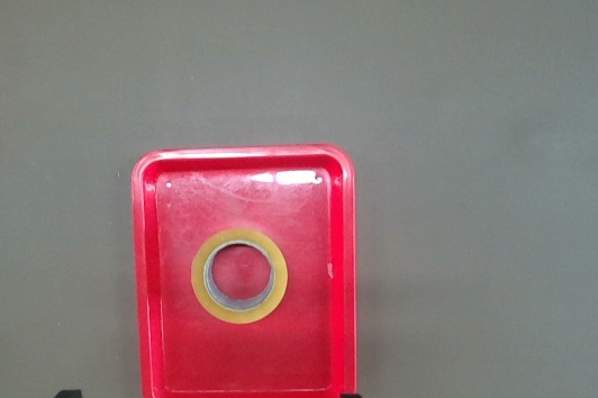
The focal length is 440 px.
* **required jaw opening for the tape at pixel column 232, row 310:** 0.111 m
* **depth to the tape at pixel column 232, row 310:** 0.511 m
